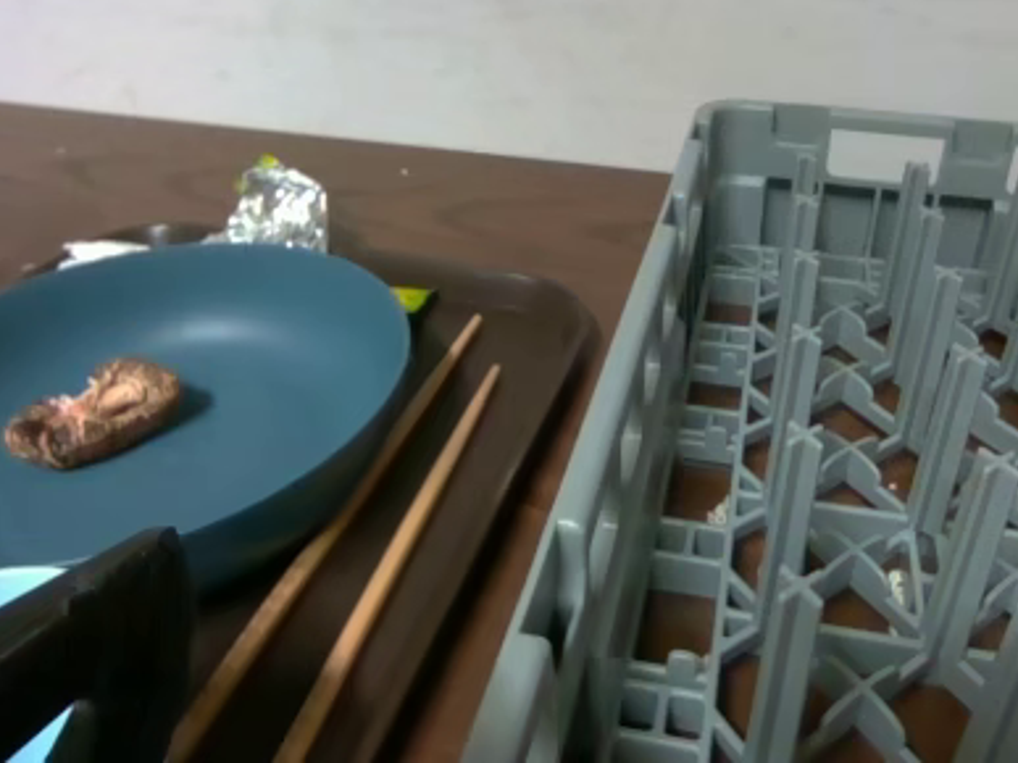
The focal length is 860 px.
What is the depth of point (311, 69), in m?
0.65
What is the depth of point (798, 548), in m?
0.25
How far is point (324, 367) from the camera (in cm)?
38.2
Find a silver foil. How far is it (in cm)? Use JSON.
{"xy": [277, 214], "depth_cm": 47.4}
